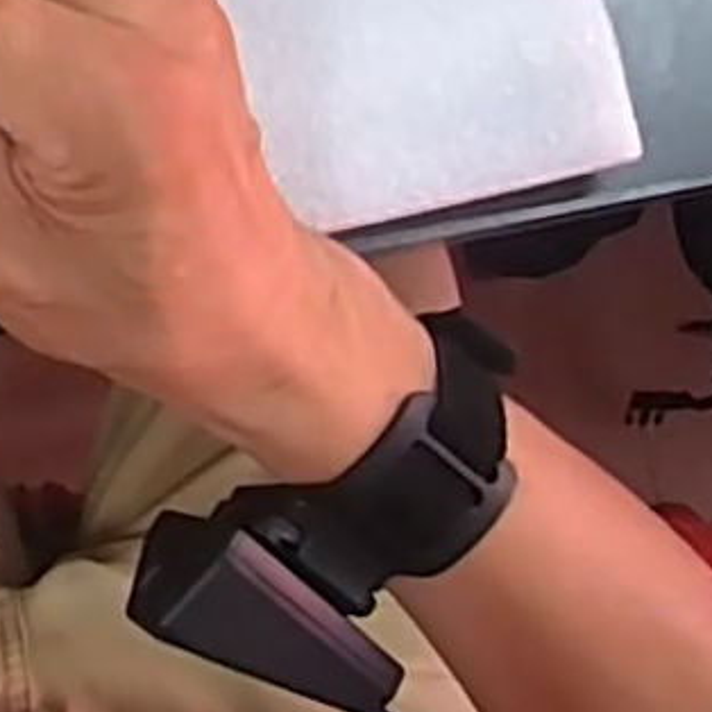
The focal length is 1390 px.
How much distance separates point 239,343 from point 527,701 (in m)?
0.128

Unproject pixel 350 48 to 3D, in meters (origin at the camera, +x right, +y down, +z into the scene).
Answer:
(-0.002, -0.077, 0.352)

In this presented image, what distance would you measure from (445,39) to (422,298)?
255 millimetres

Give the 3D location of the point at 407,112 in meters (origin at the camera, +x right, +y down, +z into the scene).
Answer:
(0.012, -0.061, 0.354)

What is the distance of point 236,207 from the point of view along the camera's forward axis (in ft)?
0.905

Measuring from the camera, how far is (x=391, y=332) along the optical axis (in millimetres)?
329

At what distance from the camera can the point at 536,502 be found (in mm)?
338

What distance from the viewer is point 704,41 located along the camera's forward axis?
390 mm

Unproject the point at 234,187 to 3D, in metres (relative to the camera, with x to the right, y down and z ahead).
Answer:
(-0.024, -0.033, 0.273)

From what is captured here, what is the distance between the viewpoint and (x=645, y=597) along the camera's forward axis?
0.351 metres

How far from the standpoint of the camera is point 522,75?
0.361 meters

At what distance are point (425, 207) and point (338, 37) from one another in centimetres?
4.8

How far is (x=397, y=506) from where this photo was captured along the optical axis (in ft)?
1.073

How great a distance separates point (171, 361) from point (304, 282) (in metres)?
0.040

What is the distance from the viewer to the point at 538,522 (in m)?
0.339

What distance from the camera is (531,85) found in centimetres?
36.2
